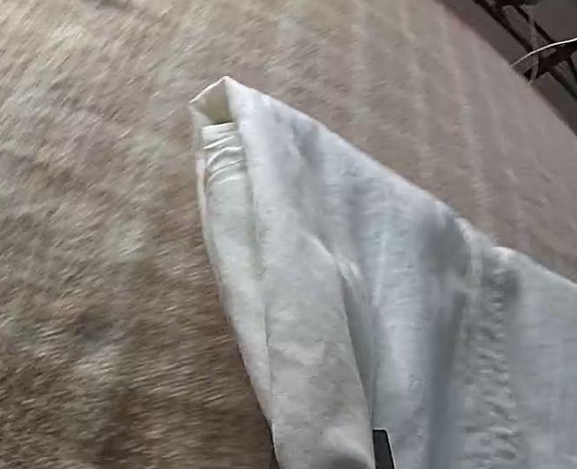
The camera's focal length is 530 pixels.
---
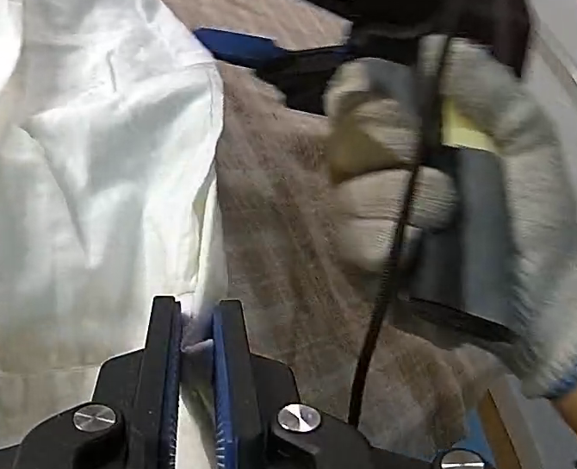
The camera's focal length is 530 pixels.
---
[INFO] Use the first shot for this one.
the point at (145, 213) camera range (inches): 6.2
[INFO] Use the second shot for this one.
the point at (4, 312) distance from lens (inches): 5.7
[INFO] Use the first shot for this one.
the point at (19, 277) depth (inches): 5.0
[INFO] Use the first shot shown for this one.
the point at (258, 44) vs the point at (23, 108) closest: point at (23, 108)
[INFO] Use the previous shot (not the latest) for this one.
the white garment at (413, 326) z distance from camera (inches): 6.3
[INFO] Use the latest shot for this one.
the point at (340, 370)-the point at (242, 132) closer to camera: point at (340, 370)
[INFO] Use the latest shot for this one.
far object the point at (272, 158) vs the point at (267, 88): point at (267, 88)
